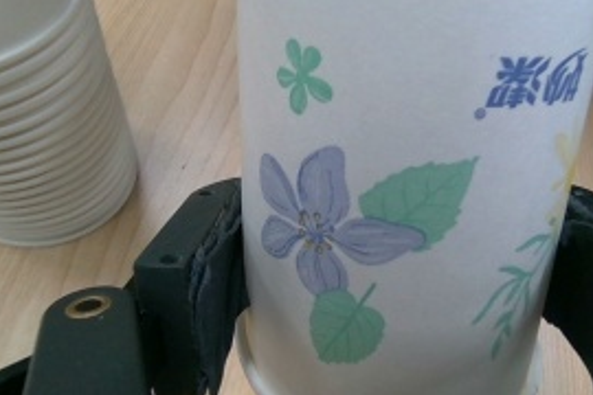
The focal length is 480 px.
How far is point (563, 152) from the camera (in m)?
0.067
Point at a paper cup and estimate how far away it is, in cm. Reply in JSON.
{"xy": [420, 44], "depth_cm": 5.6}
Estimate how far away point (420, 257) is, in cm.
6.8
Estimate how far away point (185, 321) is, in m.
0.072
